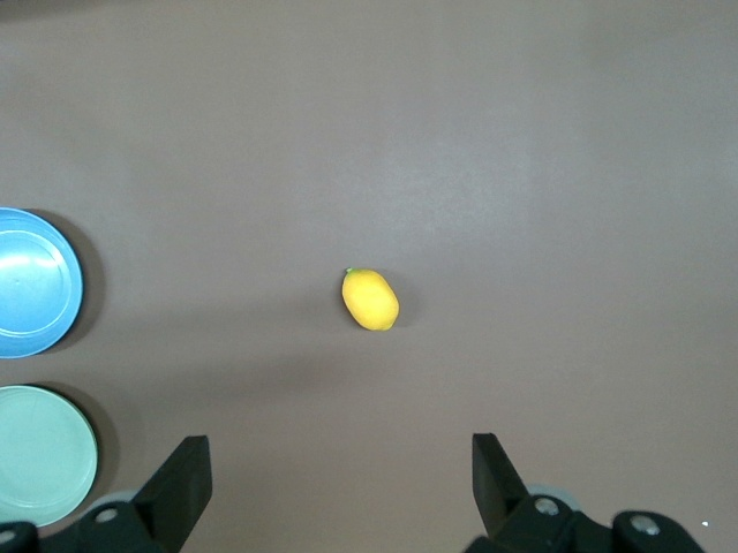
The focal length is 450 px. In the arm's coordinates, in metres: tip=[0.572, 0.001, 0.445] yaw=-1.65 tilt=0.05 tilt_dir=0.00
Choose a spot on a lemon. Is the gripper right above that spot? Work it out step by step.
Lemon: at (373, 304)
Spot straight below the gripper: (361, 303)
Gap right in the image ≈ 0.014 m
Gap up in the image ≈ -0.001 m
Image right, in the arm's axes = (cos(yaw), sin(yaw)) = (cos(-1.65), sin(-1.65)) = (-0.079, -0.997)
Image up, in the arm's axes = (-sin(yaw), cos(yaw)) = (0.997, -0.079)
Move = gap right × image right + gap up × image up = 0.014 × (-0.079, -0.997) + (-0.001) × (0.997, -0.079) = (-0.002, -0.014) m
New position = tip + move = (0.572, 0.001) + (-0.002, -0.014) = (0.570, -0.013) m
Distance to move = √((-0.002)² + (-0.014)²) = 0.014 m
Lined up (within 0.02 m)? 0.014 < 0.02, so yes
